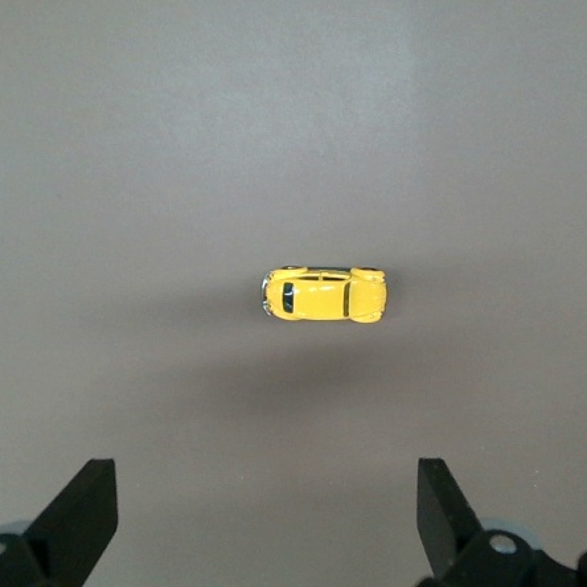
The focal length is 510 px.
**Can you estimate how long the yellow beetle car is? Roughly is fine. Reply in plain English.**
It's 11 centimeters long.

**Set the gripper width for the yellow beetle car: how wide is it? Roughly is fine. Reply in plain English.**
roughly 4 centimeters

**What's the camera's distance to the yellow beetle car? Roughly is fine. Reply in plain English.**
Maybe 43 centimeters.

